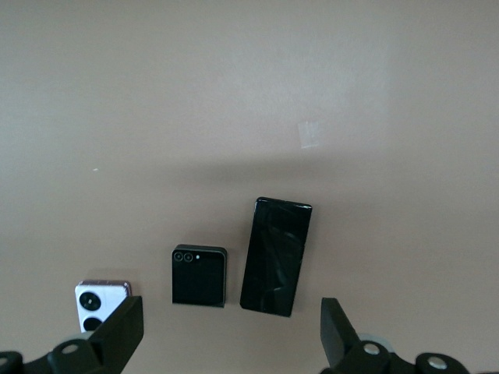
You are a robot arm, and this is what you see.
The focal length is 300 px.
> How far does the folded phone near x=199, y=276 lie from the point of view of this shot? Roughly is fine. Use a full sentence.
Along the camera's viewing axis, the folded phone near x=199, y=276 is 40 cm out.
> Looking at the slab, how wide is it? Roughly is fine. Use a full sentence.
The breadth of the slab is about 7 cm.
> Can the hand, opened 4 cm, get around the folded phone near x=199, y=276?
No
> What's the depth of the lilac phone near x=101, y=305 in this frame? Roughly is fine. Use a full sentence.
The lilac phone near x=101, y=305 has a depth from the camera of 42 cm.
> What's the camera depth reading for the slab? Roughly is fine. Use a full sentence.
The slab is at a depth of 39 cm.
